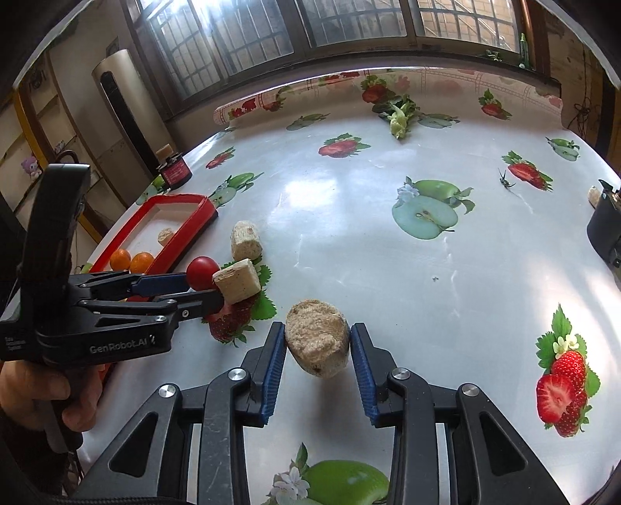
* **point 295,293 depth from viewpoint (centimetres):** 18
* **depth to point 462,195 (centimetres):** 20
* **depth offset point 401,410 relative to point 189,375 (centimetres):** -9
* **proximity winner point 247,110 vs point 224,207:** point 224,207
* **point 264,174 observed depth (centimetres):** 31
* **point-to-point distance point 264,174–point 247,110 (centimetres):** 30
